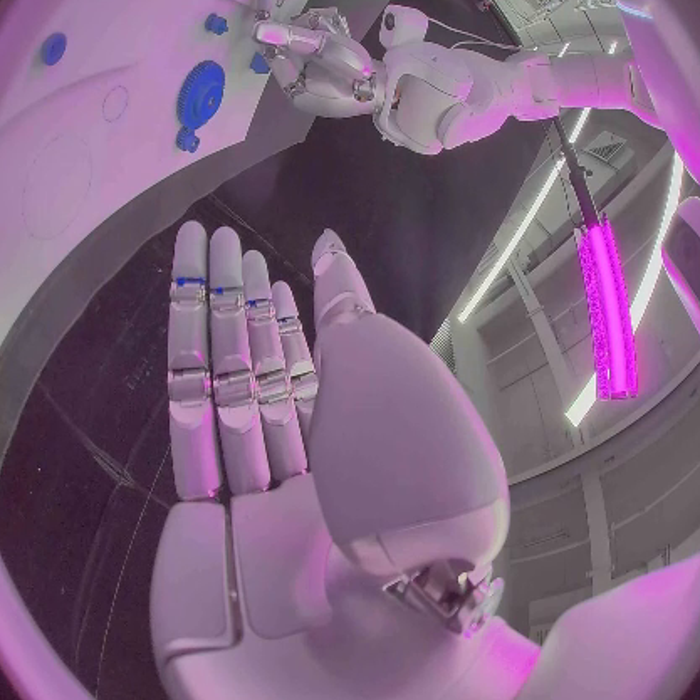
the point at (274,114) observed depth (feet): 1.1
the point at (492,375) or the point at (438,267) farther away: point at (492,375)
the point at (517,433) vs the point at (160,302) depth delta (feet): 4.6
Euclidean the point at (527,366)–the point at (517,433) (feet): 2.2
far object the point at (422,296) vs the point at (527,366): point at (527,366)
